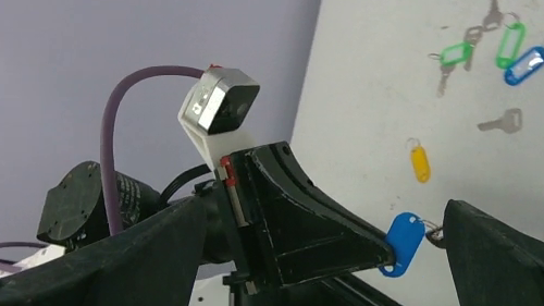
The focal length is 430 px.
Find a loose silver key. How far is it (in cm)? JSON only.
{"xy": [501, 121], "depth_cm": 43.2}
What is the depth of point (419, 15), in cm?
58.8
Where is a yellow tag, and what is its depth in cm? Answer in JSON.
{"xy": [421, 161], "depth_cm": 52.2}
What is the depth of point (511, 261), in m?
0.10
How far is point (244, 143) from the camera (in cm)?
31.6
